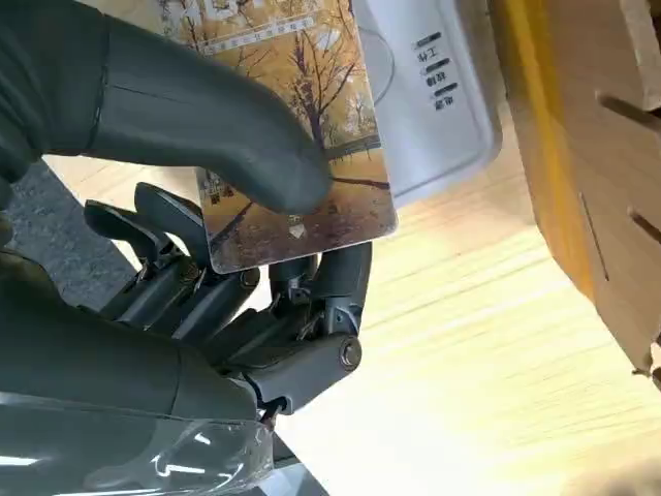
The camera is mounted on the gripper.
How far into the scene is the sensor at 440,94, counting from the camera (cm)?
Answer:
16.6 centimeters
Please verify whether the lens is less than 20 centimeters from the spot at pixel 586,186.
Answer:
Yep
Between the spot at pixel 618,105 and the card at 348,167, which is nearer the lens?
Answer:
The spot at pixel 618,105
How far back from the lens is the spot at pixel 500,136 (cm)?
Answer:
17.9 centimeters
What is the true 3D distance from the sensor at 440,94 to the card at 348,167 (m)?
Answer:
0.067 meters
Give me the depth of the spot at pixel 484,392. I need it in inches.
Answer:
9.9 inches
